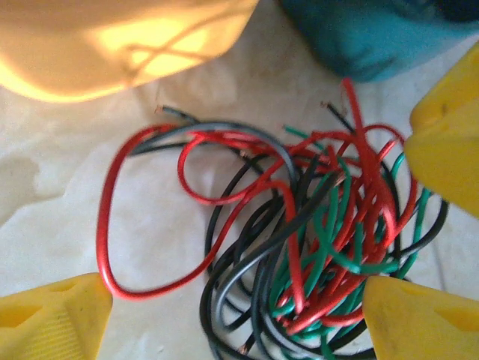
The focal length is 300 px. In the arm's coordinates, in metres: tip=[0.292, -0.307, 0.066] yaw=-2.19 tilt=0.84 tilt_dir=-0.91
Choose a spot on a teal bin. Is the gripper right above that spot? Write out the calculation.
Teal bin: at (370, 40)
Spot straight below the gripper: (207, 288)
Gap right in the image ≈ 0.074 m
Gap up in the image ≈ 0.127 m
Image right, in the arm's axes = (cos(yaw), sin(yaw)) = (cos(-2.19), sin(-2.19)) = (-0.580, -0.814)
Image up, in the arm's axes = (-sin(yaw), cos(yaw)) = (0.814, -0.580)
Move = gap right · image right + gap up · image up = 0.074 · (-0.580, -0.814) + 0.127 · (0.814, -0.580) = (0.060, -0.134) m
Goal = tip + move = (0.292, -0.307) + (0.060, -0.134) = (0.352, -0.441) m
Distance to move = √(0.060² + (-0.134)²) = 0.147 m
Lined up (within 0.02 m)? 0.147 ≥ 0.02, so no
